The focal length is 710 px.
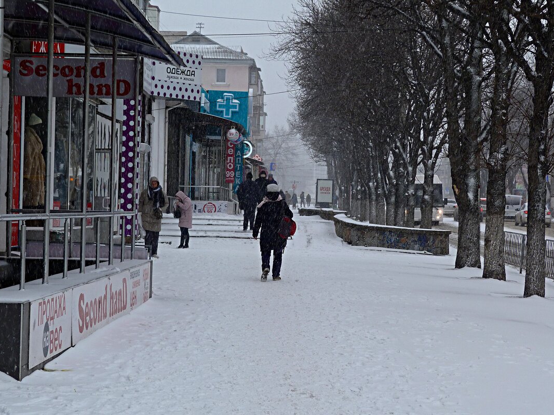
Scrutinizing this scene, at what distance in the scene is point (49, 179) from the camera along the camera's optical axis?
19.9 feet

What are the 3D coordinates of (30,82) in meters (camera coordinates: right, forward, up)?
(-2.91, 8.38, 1.48)

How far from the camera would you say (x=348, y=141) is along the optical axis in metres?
40.7

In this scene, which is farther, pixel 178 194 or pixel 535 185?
pixel 178 194

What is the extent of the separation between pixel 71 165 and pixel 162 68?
769 centimetres

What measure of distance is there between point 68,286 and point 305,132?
53757mm

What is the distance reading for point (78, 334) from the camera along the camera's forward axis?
20.8 ft

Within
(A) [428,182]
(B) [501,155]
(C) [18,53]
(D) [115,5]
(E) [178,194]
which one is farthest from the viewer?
(A) [428,182]

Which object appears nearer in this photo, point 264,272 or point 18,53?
point 18,53

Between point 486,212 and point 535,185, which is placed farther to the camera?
point 486,212

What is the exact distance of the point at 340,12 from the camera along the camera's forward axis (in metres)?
19.9

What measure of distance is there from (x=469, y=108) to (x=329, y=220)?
21.8m

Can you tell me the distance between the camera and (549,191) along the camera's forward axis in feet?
185

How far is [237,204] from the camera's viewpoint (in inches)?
1395

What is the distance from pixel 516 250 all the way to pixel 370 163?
17267 mm

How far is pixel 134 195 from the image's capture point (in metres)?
14.7

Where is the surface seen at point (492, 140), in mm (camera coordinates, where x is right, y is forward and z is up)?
(4290, 14158, 1335)

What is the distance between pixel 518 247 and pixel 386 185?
14.2 m

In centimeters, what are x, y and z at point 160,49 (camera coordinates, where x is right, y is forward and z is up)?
(-132, 802, 179)

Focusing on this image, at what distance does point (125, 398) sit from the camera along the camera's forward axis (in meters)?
4.89

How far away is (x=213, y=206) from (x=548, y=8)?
20.2 m

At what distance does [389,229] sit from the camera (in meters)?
22.2

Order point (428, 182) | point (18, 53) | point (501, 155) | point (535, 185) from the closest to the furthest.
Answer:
point (18, 53) → point (535, 185) → point (501, 155) → point (428, 182)
